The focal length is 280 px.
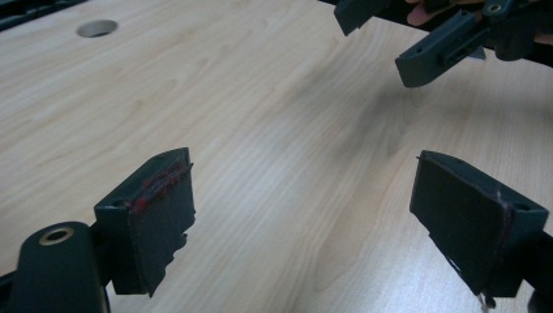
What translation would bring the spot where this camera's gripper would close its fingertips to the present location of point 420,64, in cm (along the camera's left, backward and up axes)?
(-6.5, -3.2, 5.5)

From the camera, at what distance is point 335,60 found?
12.93 inches

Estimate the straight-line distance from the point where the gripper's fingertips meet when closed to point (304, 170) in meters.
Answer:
0.111

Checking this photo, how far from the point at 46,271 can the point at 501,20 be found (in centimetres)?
19.4

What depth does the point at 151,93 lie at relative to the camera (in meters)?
0.282

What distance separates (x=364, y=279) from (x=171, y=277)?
11.7 centimetres

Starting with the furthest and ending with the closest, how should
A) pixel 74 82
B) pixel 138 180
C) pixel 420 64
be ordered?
pixel 74 82, pixel 420 64, pixel 138 180

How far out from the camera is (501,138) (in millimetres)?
252

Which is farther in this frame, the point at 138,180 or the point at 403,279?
the point at 403,279

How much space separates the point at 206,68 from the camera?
0.312 m

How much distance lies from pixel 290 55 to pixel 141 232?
0.303 metres

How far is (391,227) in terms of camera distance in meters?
0.194

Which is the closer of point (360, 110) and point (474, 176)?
point (474, 176)

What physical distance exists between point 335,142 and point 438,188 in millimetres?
162

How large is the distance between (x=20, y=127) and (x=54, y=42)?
0.507ft

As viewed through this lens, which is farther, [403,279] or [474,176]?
[403,279]

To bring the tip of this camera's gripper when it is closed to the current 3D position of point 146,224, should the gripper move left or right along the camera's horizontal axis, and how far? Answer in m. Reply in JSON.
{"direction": "left", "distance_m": 0.042}

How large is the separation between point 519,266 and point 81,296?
0.091 metres

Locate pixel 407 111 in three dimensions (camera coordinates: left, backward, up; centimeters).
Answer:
(-12.6, -27.2, 4.4)

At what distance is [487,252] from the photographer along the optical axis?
67 mm

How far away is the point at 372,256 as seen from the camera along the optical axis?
18.0 centimetres

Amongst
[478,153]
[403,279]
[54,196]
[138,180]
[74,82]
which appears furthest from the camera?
[74,82]

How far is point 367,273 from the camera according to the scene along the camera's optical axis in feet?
0.570

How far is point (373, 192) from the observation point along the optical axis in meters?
0.212

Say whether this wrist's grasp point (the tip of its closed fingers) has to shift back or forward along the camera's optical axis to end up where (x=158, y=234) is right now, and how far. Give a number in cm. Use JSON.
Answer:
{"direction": "back", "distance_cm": 3.9}

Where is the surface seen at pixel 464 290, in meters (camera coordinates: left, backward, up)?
(-0.113, -0.168, -0.080)

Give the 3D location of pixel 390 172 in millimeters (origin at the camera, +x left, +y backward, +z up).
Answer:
(-90, -224, -13)
